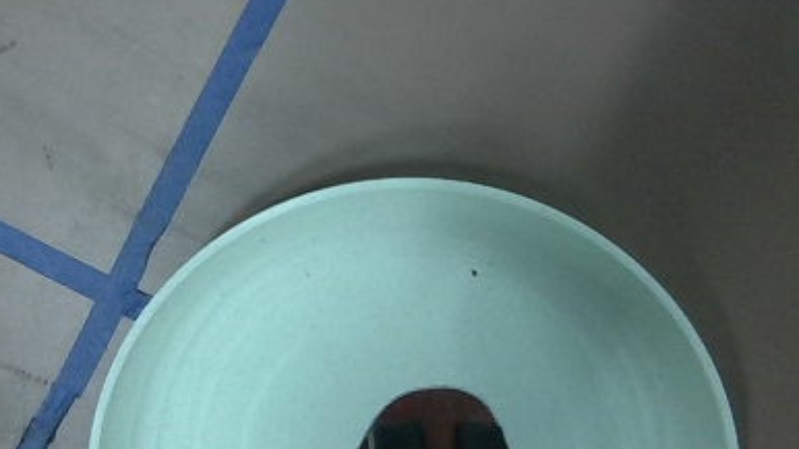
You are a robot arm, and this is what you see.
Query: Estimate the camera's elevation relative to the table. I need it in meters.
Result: It's 0.304 metres up.
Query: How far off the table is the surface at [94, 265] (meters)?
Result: It's 0.000 metres up.
